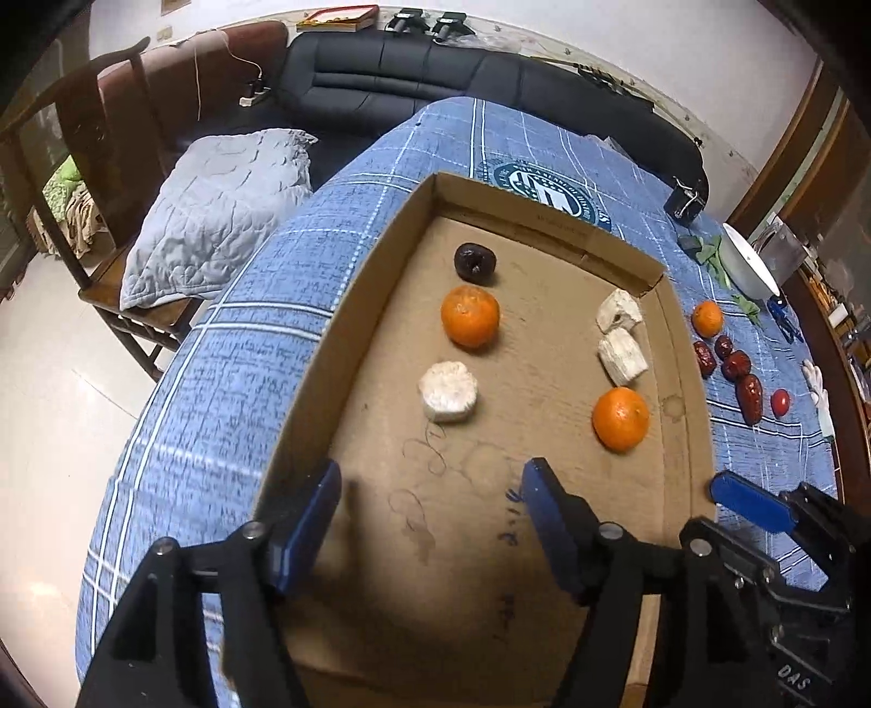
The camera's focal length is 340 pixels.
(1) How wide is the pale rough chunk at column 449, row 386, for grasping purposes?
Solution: roughly 24 millimeters
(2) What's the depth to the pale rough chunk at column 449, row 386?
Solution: roughly 140 millimeters
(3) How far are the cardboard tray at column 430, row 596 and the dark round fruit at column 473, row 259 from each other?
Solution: roughly 173 millimeters
